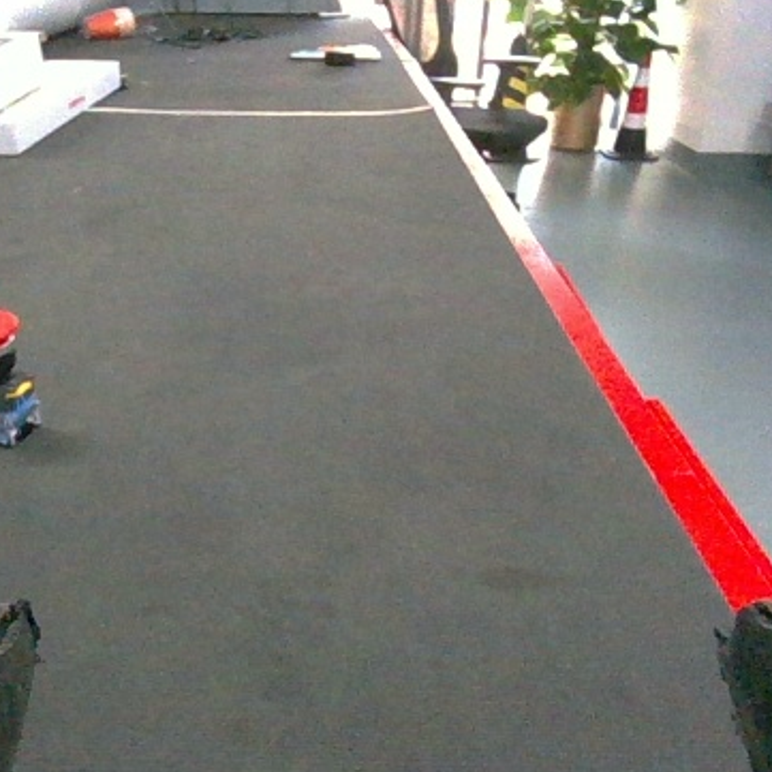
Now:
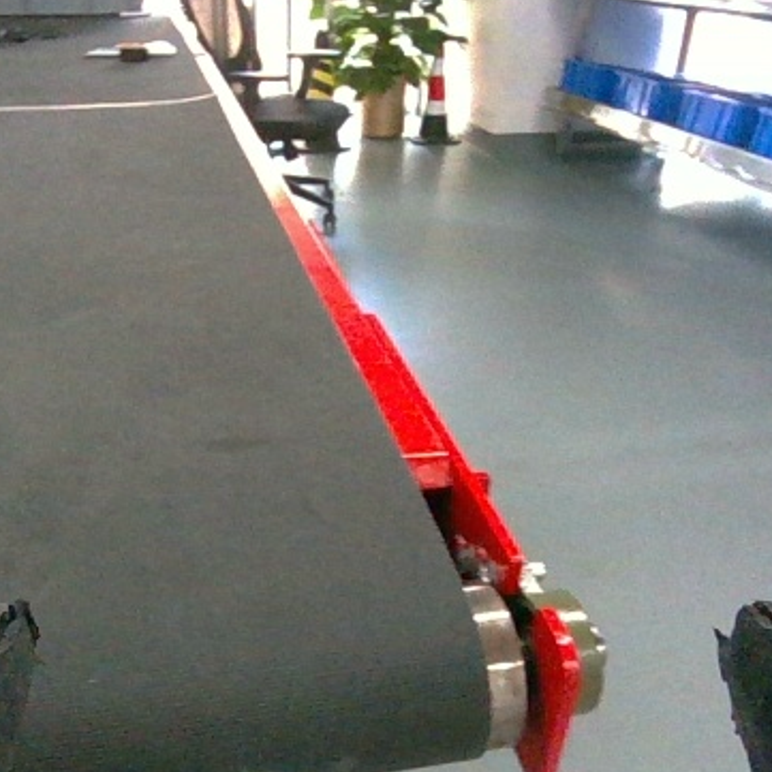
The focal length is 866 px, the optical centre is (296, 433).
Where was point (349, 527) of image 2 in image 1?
[683, 731]
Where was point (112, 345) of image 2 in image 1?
[347, 414]
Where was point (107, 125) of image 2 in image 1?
[318, 136]
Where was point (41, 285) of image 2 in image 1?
[261, 327]
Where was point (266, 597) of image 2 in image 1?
out of view
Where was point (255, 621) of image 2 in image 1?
out of view
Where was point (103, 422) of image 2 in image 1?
[346, 524]
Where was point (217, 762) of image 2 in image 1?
out of view
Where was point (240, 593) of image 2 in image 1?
out of view
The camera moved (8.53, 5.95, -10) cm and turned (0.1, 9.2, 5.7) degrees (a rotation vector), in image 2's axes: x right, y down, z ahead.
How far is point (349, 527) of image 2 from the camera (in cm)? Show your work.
Match in image 1: (683, 731)
Lens distortion: small
Without the rotation = (683, 731) rotated by (-0.1, -9.2, -5.7) degrees = (552, 684)
Shift in x = 552 - 349 = 203 px
Pixels from centre = 552 - 296 = 256 px
Depth = (focal length * move right - pixels from centre * move ahead) / shift = (866 * 8.53 - 256 * (-10)) / 203 = (7386.98 - (-2560)) / 203 = 9946.98 / 203 = 49.0 cm
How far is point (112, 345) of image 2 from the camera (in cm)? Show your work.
Match in image 1: (347, 414)
Lens distortion: small
Without the rotation = (347, 414) rotated by (-0.1, -9.2, -5.7) degrees = (206, 417)
Shift in x = 206 - 112 = 94 px
Pixels from centre = 206 - 296 = -90 px
Depth = (focal length * move right - pixels from centre * move ahead) / shift = (866 * 8.53 - (-90) * (-10)) / 94 = (7386.98 - 900) / 94 = 6486.98 / 94 = 69.0 cm
